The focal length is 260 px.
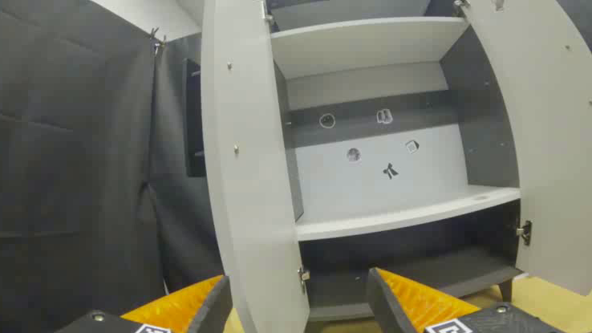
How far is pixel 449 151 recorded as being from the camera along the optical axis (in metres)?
0.632

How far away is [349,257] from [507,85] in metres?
0.615

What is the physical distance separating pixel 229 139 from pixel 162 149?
85.9cm

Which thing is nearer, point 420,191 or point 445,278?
point 445,278

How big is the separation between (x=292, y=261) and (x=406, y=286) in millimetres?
321

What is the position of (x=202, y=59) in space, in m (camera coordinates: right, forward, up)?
(-0.090, 0.215, 0.115)

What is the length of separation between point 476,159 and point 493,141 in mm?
101

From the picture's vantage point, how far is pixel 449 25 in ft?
1.463

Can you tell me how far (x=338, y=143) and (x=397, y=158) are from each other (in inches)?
6.76

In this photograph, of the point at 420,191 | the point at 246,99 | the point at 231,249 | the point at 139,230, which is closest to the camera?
the point at 231,249

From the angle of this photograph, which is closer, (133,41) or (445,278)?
(445,278)

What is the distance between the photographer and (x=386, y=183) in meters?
0.663

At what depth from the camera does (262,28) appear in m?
0.434

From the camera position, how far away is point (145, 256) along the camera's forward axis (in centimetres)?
89.3

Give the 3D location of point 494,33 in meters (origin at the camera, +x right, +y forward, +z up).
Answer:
(0.421, 0.345, 0.310)

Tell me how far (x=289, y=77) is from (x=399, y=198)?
0.512 metres

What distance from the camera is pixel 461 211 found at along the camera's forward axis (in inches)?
14.93

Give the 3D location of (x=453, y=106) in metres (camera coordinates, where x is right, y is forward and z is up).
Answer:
(0.466, 0.635, 0.195)

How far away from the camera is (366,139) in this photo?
0.681m

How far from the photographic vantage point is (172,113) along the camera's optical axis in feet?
3.174

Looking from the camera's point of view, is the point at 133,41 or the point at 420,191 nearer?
the point at 420,191

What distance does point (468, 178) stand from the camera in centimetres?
60.4

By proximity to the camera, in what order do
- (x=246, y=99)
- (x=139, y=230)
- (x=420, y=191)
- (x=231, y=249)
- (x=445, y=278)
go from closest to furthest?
1. (x=231, y=249)
2. (x=246, y=99)
3. (x=445, y=278)
4. (x=420, y=191)
5. (x=139, y=230)
